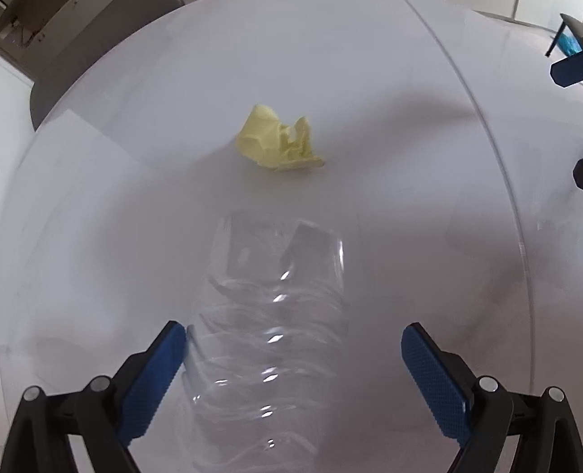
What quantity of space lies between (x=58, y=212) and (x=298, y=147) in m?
0.301

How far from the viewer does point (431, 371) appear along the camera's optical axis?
3.15 inches

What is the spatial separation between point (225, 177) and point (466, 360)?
0.185 m

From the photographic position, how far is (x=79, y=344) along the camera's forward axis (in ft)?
0.599

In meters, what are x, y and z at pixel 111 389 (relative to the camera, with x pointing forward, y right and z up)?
(0.059, -0.053, -0.044)

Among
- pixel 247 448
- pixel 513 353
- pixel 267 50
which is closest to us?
pixel 513 353

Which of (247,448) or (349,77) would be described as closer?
(247,448)

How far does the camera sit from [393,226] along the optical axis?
0.144 meters

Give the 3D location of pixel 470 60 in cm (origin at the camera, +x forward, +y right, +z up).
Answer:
(16.3, 15.0, 15.2)

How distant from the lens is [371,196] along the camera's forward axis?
15.2 cm

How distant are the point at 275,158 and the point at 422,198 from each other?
87mm

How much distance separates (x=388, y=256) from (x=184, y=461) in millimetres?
188

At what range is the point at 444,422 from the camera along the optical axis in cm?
6.4

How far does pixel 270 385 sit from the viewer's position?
0.133 metres

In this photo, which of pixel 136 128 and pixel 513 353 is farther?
pixel 136 128

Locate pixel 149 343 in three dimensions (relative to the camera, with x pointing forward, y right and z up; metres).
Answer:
(0.162, -0.098, -0.072)

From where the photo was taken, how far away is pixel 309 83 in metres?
0.190

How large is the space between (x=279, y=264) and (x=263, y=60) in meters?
0.188

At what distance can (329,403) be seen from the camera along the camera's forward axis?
0.125 meters

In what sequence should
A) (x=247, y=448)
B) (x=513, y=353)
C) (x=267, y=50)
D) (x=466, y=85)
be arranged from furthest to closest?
(x=267, y=50)
(x=466, y=85)
(x=247, y=448)
(x=513, y=353)

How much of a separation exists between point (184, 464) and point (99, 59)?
678mm

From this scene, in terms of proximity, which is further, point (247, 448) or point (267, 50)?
point (267, 50)

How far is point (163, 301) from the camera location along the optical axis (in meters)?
0.168
